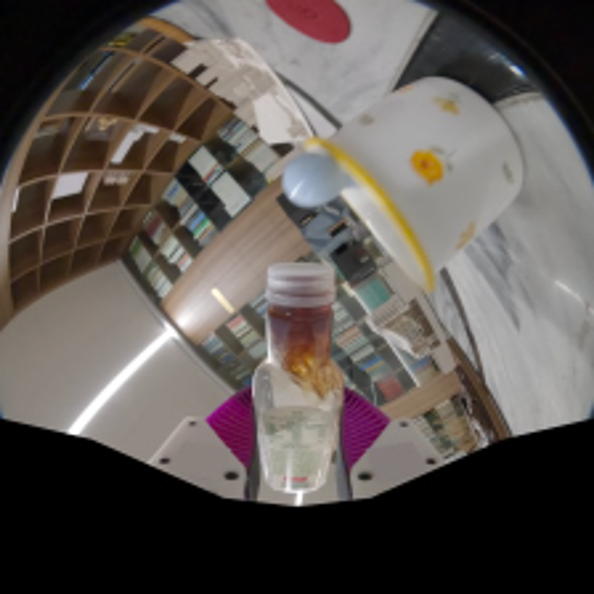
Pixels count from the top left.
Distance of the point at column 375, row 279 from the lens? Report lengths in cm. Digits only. 226
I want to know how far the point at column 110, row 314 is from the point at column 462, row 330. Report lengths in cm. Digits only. 322
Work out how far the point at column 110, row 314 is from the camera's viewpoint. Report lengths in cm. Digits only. 216
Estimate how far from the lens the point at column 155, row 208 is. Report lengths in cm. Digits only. 231
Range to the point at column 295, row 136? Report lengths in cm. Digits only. 47
